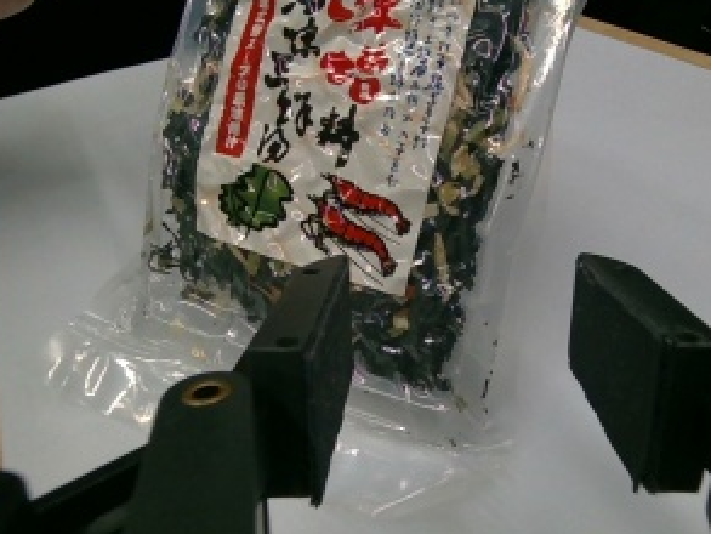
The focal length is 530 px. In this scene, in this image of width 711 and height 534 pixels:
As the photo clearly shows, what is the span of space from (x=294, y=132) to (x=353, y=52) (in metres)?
0.036

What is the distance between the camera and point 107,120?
0.414 metres

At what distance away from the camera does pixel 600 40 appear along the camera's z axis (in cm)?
44.6

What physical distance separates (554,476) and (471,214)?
93mm

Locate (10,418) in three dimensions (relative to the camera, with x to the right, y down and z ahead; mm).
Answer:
(-132, 58, 221)

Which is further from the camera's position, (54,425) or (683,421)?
(54,425)

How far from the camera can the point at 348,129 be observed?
191 mm

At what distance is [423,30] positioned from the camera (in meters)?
0.180

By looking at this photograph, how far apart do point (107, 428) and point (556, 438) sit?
0.549 feet

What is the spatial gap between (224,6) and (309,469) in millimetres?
191

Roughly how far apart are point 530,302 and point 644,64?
294mm

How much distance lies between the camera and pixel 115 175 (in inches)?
13.87

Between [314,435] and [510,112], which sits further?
[510,112]

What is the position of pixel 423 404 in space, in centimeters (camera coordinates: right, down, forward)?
(2.5, 4.9, 18.8)

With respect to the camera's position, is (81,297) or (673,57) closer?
(81,297)

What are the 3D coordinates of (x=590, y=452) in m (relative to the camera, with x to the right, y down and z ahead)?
(0.082, 0.065, 0.177)

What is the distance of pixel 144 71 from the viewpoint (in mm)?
479

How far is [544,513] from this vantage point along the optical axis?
0.541 feet

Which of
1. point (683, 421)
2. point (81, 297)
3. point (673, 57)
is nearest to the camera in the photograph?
point (683, 421)

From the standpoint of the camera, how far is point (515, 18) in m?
0.169

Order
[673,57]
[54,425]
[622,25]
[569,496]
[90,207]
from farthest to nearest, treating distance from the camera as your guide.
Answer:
[622,25] > [673,57] > [90,207] > [54,425] > [569,496]

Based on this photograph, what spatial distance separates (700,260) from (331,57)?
0.638 feet

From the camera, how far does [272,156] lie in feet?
0.669
